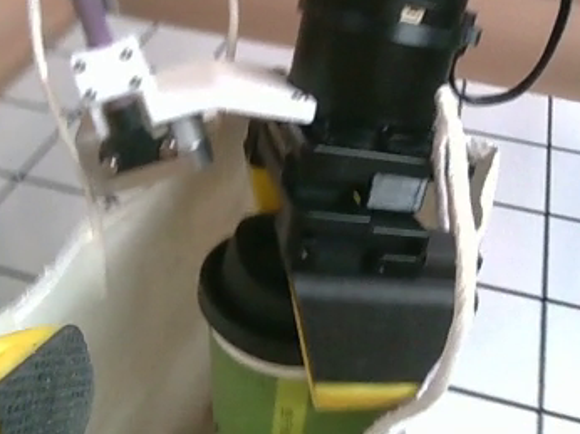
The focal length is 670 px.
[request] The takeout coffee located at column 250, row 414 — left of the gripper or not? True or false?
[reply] True
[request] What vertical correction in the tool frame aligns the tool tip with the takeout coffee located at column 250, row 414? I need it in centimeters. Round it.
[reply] down by 14
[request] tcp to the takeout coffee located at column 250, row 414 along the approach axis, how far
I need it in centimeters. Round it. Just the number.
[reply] 10
